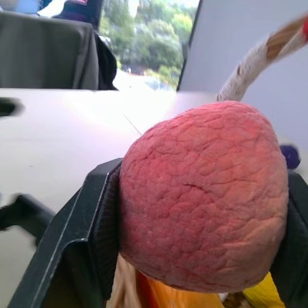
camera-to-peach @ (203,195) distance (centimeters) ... 6
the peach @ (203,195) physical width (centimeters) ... 5
